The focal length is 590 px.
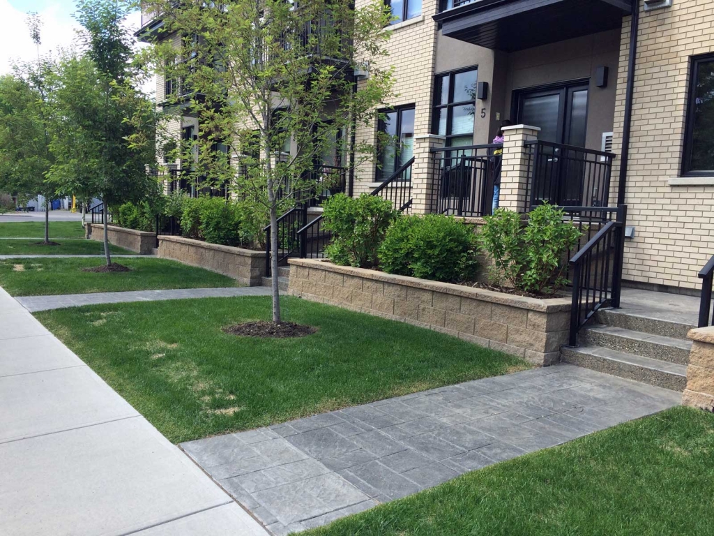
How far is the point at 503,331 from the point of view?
256 inches

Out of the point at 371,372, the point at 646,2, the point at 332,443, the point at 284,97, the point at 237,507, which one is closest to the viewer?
the point at 237,507

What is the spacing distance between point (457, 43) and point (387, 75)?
5.28m

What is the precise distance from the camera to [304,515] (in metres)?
3.12

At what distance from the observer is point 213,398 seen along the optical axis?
15.8 ft

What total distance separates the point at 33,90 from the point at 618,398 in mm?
16438

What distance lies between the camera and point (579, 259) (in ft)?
20.0

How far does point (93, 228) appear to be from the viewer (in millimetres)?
20312

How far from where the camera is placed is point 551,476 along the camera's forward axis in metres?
3.56

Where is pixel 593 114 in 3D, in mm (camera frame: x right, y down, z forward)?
(3621, -2348, 9031)

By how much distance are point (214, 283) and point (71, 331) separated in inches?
168

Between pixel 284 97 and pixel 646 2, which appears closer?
pixel 284 97

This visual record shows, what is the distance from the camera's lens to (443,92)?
38.2 feet

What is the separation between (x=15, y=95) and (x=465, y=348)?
14.3 metres

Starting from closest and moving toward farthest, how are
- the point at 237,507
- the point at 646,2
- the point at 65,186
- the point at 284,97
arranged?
the point at 237,507, the point at 284,97, the point at 646,2, the point at 65,186

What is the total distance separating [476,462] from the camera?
3.81 meters

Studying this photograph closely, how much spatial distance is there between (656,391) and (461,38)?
22.8ft

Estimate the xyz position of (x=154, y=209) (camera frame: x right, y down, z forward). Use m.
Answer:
(-4.44, -1.28, 12.91)

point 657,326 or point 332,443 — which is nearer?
point 332,443

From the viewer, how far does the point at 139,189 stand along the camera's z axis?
1189 cm

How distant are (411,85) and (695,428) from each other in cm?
927

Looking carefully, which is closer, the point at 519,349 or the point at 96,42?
the point at 519,349

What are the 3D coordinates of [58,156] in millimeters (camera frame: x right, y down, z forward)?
(-5845, -2176, 11516)
